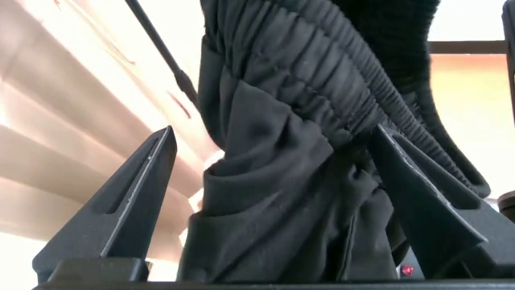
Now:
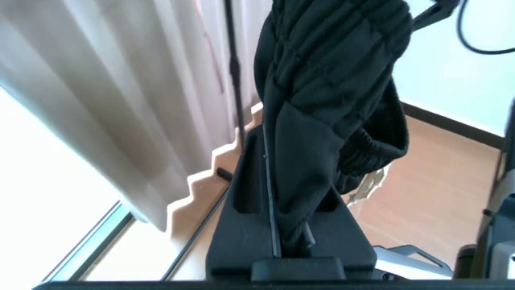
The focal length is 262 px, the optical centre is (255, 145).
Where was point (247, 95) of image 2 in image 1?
hidden
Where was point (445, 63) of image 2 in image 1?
out of view
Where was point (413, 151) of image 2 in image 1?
hidden
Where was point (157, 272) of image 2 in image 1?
out of view
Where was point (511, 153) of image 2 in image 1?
out of view
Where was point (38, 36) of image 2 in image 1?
out of view
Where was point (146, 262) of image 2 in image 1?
out of view
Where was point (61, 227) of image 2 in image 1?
out of view
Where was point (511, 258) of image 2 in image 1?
out of view
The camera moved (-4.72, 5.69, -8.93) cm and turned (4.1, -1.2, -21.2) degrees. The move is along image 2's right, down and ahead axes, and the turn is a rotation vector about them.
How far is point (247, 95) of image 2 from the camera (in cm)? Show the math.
In image 1: hidden, so can't triangulate
Estimated depth ~ 128.6 cm
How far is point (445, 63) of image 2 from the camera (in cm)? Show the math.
In image 1: out of view, so can't triangulate
Estimated depth ~ 138.5 cm
